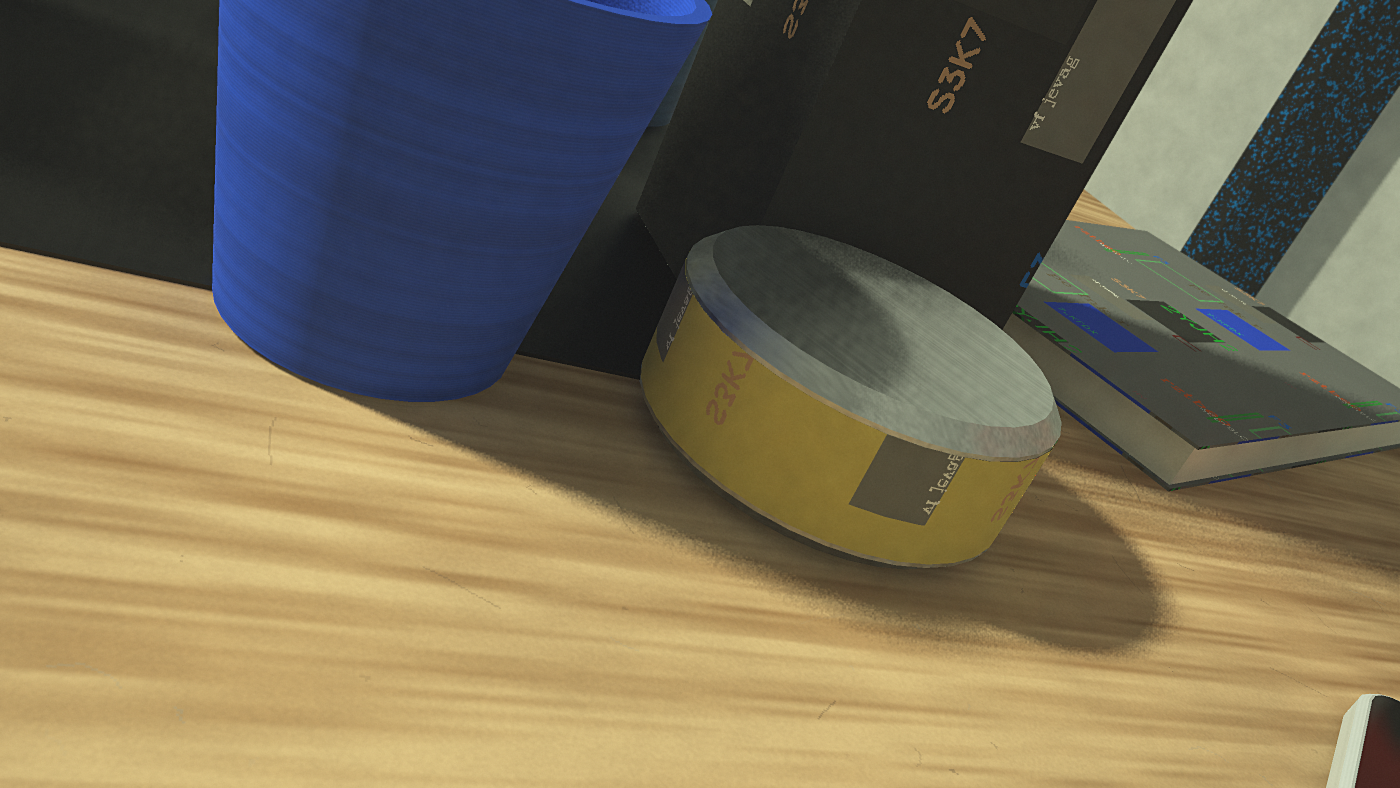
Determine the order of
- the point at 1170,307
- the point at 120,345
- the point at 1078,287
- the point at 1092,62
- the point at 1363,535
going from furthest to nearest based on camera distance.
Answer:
the point at 1170,307, the point at 1078,287, the point at 1363,535, the point at 1092,62, the point at 120,345

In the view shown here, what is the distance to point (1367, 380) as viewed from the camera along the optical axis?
0.460 m

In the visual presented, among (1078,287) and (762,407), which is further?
(1078,287)

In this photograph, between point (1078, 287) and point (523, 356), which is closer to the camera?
point (523, 356)

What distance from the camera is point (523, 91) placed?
0.175m

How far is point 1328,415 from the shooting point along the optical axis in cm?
39.3

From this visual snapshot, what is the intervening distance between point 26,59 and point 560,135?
164mm

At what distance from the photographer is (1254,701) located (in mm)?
241

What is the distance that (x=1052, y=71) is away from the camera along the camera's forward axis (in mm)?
271

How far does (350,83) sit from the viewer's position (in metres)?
0.173

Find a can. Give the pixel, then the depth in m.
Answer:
(845,399), 0.206 m

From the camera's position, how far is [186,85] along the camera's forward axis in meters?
0.294

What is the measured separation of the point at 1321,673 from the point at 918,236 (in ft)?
0.446

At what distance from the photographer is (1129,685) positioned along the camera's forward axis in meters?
0.227

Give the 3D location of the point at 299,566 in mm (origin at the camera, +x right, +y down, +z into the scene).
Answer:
(-57, 25, 167)

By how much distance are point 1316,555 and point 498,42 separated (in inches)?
10.66

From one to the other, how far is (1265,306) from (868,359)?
35.9 cm

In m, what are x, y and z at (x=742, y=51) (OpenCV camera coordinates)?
(0.011, -0.087, 0.296)
